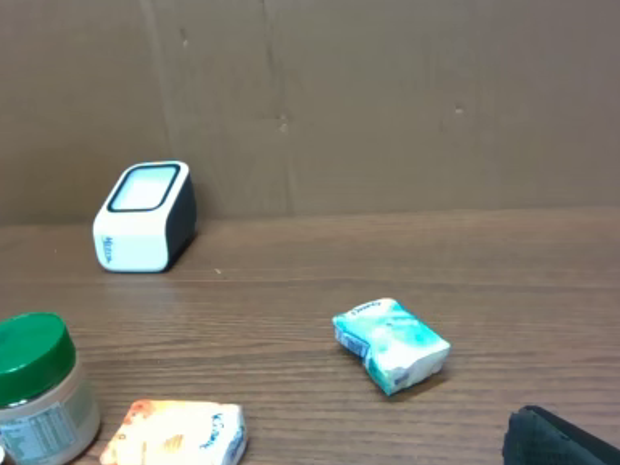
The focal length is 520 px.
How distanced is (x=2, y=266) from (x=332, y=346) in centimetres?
45.7

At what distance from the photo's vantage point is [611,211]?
57.4 centimetres

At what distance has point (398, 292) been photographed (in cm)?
47.6

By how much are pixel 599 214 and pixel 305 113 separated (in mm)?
330

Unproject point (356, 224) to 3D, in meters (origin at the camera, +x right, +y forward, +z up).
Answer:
(0.053, 0.615, 0.009)

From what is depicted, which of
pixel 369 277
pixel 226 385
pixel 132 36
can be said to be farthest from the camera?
pixel 132 36

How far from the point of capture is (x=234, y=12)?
0.57m

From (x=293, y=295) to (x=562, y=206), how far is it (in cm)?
32.1

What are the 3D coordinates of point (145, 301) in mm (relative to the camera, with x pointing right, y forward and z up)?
(-163, 506, -69)

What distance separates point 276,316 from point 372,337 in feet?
0.39

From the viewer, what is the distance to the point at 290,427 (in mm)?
342

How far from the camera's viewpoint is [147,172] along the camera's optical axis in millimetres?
605

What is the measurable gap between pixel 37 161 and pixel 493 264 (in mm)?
613

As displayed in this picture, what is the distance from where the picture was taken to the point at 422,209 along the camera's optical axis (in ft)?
2.07

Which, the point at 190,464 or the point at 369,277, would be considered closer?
the point at 190,464

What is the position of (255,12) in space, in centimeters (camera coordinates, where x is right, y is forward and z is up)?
(-6.0, 56.8, 24.0)

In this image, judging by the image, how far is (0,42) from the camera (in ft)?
2.11

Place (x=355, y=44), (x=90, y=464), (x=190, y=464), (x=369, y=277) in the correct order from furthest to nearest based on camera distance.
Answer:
(x=355, y=44), (x=369, y=277), (x=90, y=464), (x=190, y=464)

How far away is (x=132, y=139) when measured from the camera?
0.66m

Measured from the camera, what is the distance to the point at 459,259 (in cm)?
51.6

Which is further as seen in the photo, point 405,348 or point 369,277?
point 369,277

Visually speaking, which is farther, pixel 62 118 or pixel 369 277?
pixel 62 118

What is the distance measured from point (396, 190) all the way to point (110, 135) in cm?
37.5
